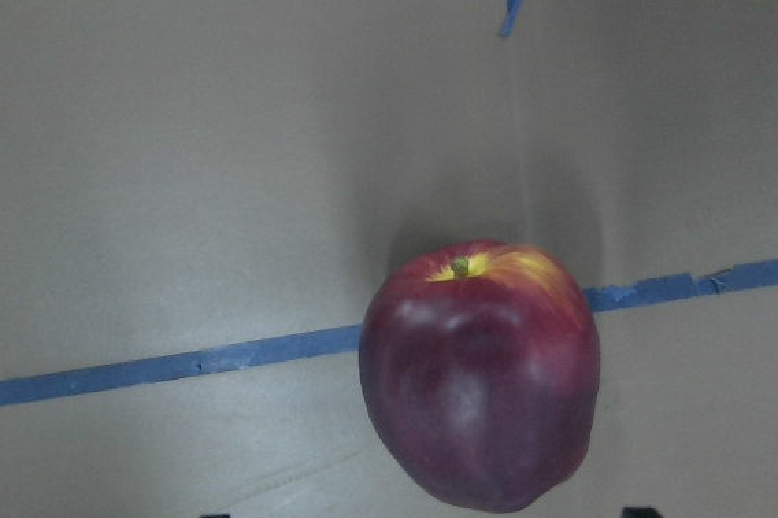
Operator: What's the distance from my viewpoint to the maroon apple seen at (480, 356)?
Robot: About 17.9 centimeters
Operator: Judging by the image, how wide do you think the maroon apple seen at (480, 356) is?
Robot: About 7.3 centimeters
